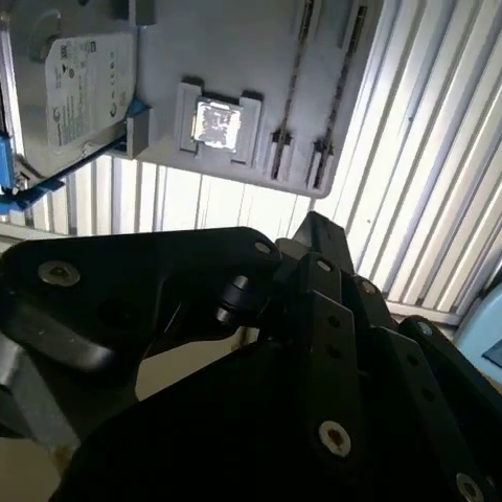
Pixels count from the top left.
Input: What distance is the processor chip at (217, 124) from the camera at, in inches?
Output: approx. 12.9 in
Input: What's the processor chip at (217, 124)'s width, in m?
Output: approx. 0.035 m
